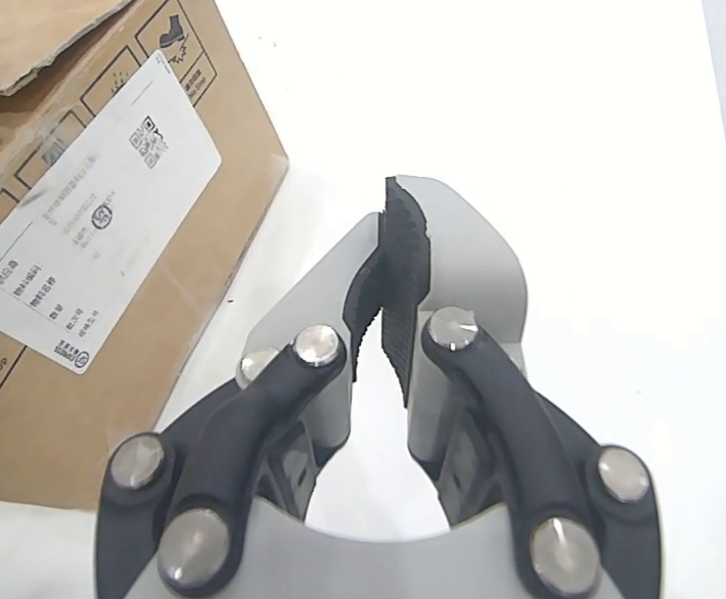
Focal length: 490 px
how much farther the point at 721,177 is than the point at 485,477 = 20.0 centimeters
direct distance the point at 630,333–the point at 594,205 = 8.3 centimeters
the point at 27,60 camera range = 17.2 centimeters
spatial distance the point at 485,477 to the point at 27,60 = 20.6 centimeters
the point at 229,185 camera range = 28.8 centimeters
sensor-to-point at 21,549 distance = 27.3 centimeters
